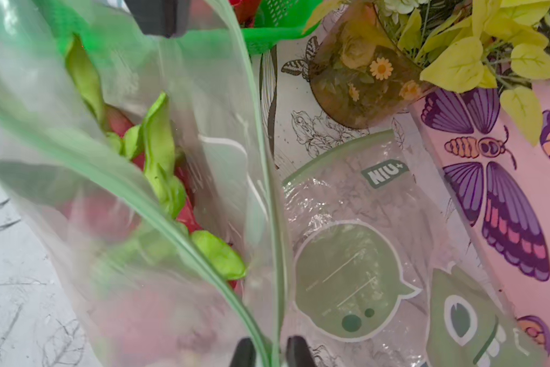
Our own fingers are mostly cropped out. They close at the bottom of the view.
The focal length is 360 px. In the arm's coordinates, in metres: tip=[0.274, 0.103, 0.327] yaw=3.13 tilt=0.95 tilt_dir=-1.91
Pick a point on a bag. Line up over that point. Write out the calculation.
Bag: at (443, 362)
Spot straight below the gripper: (142, 332)
Offset right in the image ≈ 0.254 m
Offset up in the image ≈ -0.021 m
Image right, in the arm's axes = (cos(yaw), sin(yaw)) = (cos(3.13), sin(3.13)) = (-1.000, 0.012)
Image up, in the arm's axes = (-sin(yaw), cos(yaw)) = (-0.012, -1.000)
Move = offset right × image right + offset up × image up = 0.254 × (-1.000, 0.012) + (-0.021) × (-0.012, -1.000) = (-0.254, 0.024) m
New position = tip + move = (0.274, 0.103) + (-0.254, 0.024) = (0.020, 0.127) m
Distance to move = √((-0.254)² + 0.024²) = 0.255 m
Lined up before the move (within 0.02 m)? 0.255 ≥ 0.02, so no
